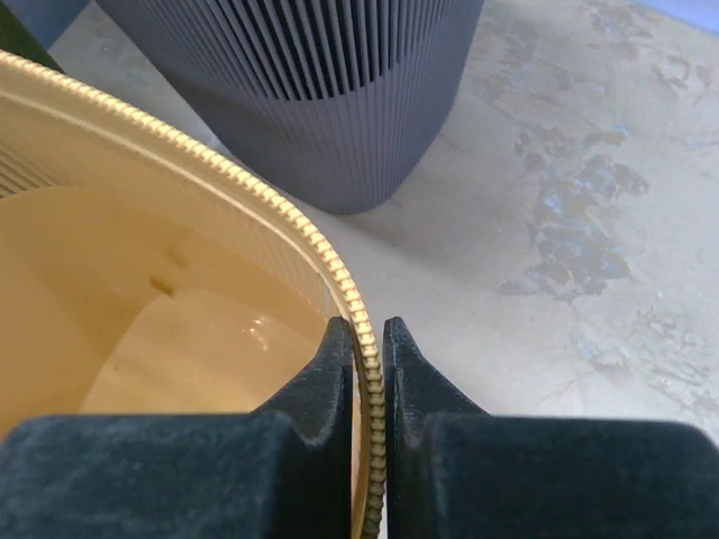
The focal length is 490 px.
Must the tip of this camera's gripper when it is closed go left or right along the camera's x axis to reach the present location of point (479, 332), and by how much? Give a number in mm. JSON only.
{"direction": "right", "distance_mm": 99}

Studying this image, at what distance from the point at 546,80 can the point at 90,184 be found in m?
0.43

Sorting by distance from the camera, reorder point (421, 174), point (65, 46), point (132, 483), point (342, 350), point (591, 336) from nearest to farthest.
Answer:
1. point (132, 483)
2. point (342, 350)
3. point (591, 336)
4. point (421, 174)
5. point (65, 46)

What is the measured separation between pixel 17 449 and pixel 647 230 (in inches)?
18.98

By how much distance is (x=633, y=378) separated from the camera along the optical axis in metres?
0.39

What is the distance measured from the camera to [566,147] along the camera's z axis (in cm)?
44.9

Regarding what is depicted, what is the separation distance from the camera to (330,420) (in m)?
0.07

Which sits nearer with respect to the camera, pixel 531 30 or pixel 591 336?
pixel 591 336

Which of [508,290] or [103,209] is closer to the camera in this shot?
[103,209]

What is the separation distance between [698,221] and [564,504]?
49.1 cm

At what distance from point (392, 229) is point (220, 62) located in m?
0.23

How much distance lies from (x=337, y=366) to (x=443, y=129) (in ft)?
1.32

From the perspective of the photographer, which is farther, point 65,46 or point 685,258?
point 65,46

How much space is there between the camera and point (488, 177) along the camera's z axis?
1.469 ft

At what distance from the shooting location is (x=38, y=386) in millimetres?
238

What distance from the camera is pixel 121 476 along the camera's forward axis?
3.2 centimetres

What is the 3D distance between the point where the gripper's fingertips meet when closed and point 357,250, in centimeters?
29.3

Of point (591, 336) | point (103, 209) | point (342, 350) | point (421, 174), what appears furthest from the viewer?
point (421, 174)

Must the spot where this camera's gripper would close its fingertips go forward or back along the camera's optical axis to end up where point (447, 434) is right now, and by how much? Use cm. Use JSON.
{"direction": "back", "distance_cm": 11.4}

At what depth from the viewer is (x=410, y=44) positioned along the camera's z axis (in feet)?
0.83

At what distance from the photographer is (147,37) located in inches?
10.46

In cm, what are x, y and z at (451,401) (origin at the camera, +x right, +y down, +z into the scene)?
(1.6, 2.3, 8.3)

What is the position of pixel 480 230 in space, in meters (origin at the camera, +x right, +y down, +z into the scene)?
(0.109, -0.035, 0.435)

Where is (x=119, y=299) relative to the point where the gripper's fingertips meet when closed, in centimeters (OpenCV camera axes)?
(-12.2, -0.3, 9.2)

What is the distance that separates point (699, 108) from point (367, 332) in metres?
0.49

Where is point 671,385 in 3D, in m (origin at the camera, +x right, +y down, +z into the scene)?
(0.258, 0.096, 0.387)

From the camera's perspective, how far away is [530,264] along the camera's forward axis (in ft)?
1.39
